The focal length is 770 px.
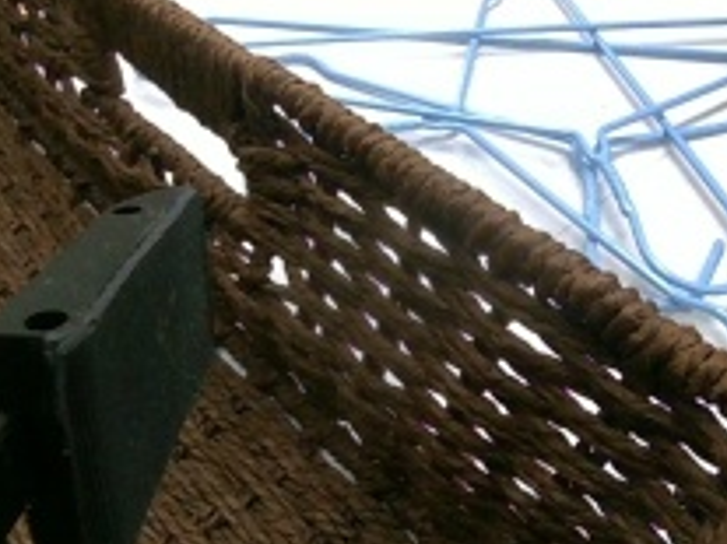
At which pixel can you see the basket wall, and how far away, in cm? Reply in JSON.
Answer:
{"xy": [440, 321], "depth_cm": 16.3}

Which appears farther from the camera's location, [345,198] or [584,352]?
[345,198]

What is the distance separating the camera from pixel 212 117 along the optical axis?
204 millimetres

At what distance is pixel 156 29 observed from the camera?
8.25 inches

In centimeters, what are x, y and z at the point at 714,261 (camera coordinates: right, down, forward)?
(14.3, -0.4, 29.9)

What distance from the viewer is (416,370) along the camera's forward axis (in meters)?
0.176

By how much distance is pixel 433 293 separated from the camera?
162 millimetres

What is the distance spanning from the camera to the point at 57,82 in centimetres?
28.5

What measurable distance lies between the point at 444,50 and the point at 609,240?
6.36 inches

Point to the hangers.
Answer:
[595, 93]

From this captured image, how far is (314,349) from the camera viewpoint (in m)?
0.208

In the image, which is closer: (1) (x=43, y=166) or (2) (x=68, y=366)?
(2) (x=68, y=366)

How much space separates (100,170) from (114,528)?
0.221 metres

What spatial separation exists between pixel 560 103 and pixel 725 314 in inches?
5.82

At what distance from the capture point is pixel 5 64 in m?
0.330

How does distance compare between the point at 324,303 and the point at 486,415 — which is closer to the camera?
the point at 486,415

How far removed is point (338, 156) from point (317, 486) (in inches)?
4.14

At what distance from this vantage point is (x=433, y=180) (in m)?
0.150

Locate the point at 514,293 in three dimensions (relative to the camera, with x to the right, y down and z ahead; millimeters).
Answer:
(28, 4, 140)
